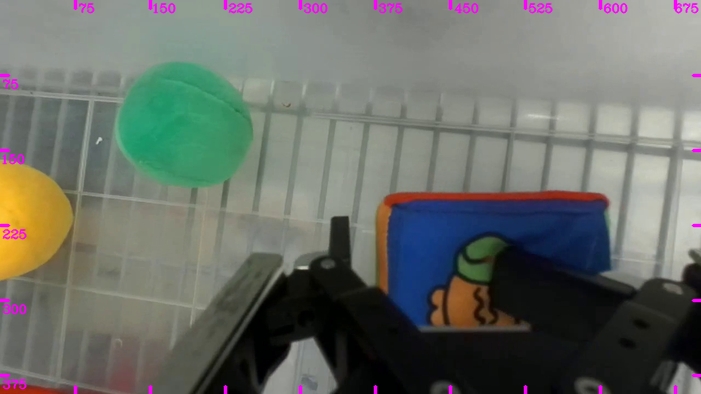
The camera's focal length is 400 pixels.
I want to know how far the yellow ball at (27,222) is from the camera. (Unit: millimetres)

Maybe 210mm.

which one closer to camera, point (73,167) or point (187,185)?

Should be point (187,185).

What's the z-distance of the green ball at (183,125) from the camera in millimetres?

It's roughly 190mm from the lens.

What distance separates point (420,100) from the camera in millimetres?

Its depth is about 228mm.

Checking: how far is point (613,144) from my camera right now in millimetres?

Depth: 212mm.

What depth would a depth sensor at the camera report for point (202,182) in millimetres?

I'd say 211mm.

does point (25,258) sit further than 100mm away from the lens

Yes.

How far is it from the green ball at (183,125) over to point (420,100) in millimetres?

About 126mm apart.

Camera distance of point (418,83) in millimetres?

The depth is 216mm.

